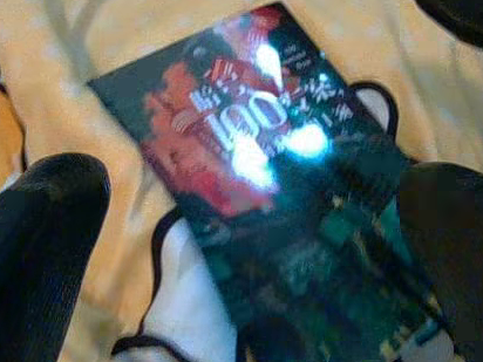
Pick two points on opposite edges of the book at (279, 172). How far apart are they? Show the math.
Real span ≈ 20.3 cm
Endpoints: (197, 34), (391, 360)
Span in the image = √((391 − 197)² + (360 − 34)²) = 379 px
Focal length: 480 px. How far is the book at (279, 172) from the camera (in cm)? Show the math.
Distance = focal length × real span ÷ span in the image = 480 × 20.3 ÷ 379 = 25.7 cm
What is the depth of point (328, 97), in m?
0.28
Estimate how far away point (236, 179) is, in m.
0.24
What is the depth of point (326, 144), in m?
0.26
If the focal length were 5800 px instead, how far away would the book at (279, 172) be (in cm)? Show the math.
Distance = focal length × real span ÷ span in the image = 5800 × 20.3 ÷ 379 = 310.7 cm
